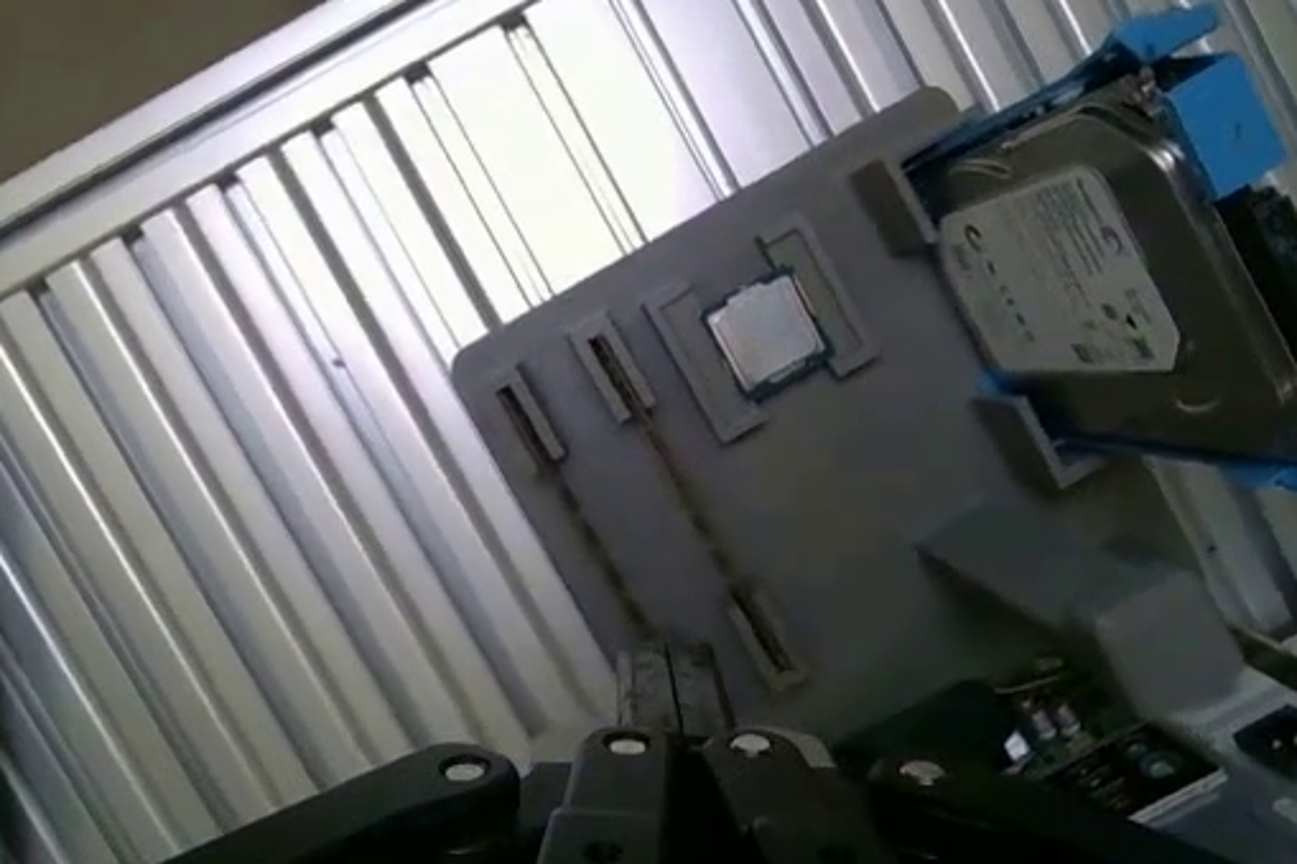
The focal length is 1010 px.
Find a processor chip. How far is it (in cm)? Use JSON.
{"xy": [763, 330], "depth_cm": 35.2}
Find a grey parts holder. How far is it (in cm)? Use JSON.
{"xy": [712, 503], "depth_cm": 36.5}
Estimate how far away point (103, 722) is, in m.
0.38
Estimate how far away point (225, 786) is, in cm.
37.8
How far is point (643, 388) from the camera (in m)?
0.34
